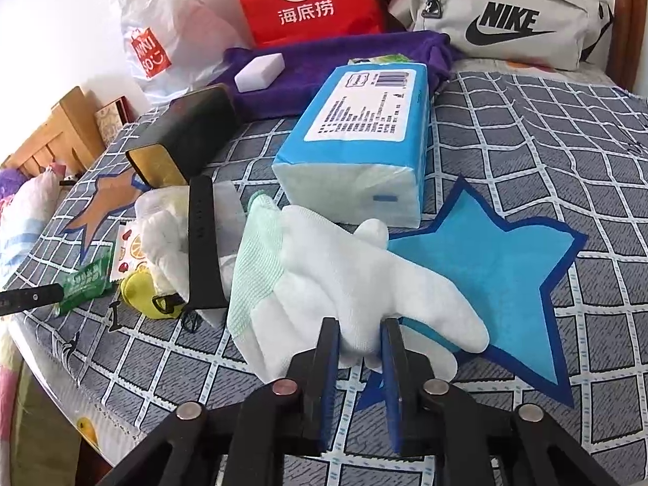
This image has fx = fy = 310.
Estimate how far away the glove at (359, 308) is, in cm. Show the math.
Physical size ≈ 7.3 cm
Opposite edges: (346, 366), (380, 222)
Apparent size = √((380 − 346)² + (366 − 222)²) = 148 px
Distance from the camera = focal length × physical size ÷ apparent size = 310 × 7.3 ÷ 148 = 15.3 cm
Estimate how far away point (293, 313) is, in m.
0.141
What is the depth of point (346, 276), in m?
0.135
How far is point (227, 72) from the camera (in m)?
0.412
